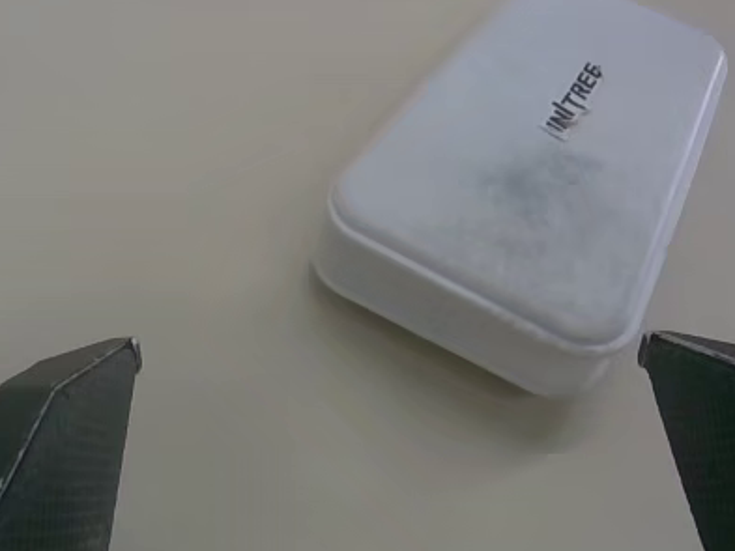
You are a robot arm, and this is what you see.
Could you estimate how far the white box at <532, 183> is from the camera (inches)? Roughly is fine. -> The white box at <532, 183> sits about 7 in away.
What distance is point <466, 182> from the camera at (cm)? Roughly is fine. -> Somewhere near 18 cm.
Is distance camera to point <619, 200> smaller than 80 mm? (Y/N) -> N
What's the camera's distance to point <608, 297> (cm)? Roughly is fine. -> Around 16 cm.
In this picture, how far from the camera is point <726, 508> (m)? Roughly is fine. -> Maybe 0.08 m.
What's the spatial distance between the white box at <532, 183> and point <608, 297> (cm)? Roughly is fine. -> I get 4 cm.
